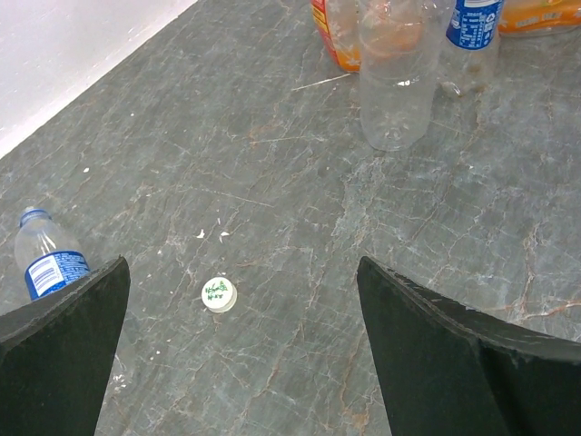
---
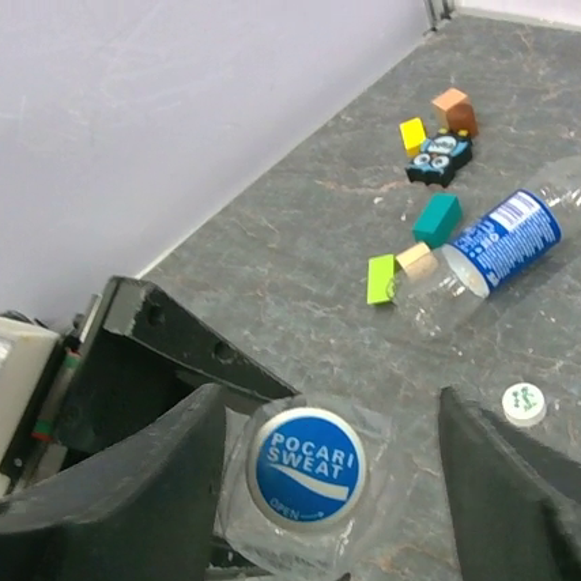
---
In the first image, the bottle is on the right.
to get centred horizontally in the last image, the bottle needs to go left.
